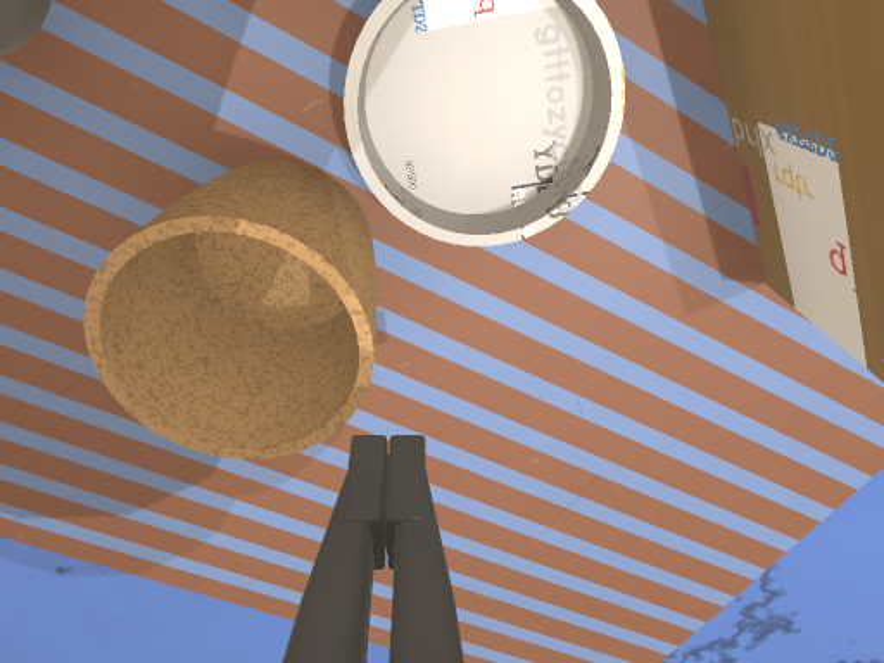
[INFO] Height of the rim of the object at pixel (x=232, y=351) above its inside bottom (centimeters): 6.0
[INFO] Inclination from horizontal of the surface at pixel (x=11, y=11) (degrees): 86
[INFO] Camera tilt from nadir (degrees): 30
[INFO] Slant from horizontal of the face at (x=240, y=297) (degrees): 0
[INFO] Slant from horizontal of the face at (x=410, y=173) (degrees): 0
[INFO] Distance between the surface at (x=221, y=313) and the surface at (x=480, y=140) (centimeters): 10.1
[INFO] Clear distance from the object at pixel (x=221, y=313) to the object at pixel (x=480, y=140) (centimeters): 0.9
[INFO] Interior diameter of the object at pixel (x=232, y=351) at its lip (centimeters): 6.1
